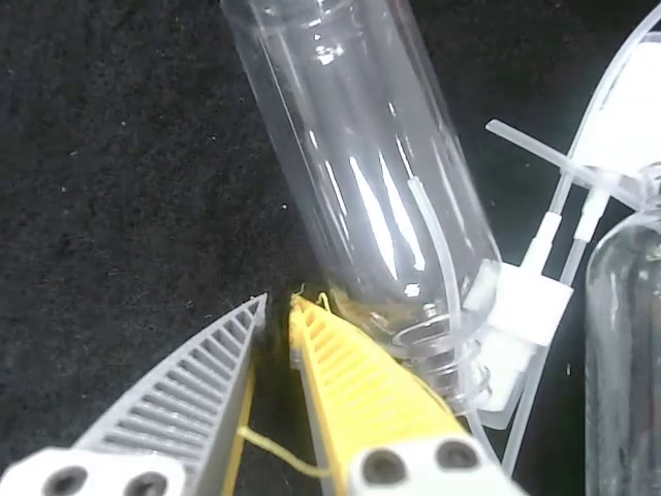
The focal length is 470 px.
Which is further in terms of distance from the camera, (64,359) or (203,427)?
(64,359)

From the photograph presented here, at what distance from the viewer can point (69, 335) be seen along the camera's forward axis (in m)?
0.136

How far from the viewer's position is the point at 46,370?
0.444 ft

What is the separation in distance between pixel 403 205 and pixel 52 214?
0.101 metres

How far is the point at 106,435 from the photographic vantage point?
83 mm

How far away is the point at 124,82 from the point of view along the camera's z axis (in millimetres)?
138

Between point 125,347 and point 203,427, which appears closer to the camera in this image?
point 203,427

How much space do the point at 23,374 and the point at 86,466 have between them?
0.081 metres

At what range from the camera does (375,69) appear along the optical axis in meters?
0.122

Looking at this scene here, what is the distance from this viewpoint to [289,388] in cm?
13.5

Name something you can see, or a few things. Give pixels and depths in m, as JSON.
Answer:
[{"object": "capped bottle", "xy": [362, 176], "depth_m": 0.120}]

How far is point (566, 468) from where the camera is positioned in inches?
5.48

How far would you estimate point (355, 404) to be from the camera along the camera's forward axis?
93 millimetres

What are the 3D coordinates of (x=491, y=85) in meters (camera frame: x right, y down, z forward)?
(0.052, -0.048, 0.143)

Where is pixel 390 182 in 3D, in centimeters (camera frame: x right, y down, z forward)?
(1.8, -1.5, 11.9)

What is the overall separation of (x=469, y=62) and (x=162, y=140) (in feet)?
0.312

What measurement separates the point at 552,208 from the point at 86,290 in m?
0.139

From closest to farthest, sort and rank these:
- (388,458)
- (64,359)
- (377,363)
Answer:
(388,458) → (377,363) → (64,359)
